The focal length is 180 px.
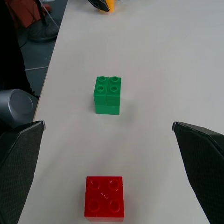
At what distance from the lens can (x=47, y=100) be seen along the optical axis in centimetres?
25.0

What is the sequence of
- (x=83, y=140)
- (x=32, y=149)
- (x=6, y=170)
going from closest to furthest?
(x=6, y=170), (x=32, y=149), (x=83, y=140)

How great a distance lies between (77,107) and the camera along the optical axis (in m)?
0.243

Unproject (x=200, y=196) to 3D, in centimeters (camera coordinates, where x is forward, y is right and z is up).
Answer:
(7.9, 3.7, -3.5)

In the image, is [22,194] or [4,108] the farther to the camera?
[4,108]

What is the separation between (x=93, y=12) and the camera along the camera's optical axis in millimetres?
404

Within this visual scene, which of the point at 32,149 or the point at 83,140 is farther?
the point at 83,140

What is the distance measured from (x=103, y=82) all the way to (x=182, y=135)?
0.137 m

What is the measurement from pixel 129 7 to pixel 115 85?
0.938 feet

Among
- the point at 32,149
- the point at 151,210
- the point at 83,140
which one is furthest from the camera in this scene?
the point at 83,140

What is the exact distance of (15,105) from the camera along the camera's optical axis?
386mm

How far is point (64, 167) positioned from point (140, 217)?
8.7cm

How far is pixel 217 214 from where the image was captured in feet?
0.226

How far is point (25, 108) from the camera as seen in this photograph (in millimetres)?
404

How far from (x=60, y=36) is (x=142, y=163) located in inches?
11.39

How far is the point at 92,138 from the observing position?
214mm

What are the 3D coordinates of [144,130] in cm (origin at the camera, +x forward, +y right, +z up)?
(22.1, 3.8, -2.1)

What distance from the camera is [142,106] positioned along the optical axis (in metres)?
0.243

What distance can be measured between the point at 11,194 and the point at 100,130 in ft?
0.532

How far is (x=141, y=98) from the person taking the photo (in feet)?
0.823

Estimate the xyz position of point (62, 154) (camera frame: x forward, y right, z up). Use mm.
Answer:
(201, -54, -47)

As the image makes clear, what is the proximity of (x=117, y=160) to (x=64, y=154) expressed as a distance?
0.058 m

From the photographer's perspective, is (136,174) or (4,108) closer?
(136,174)
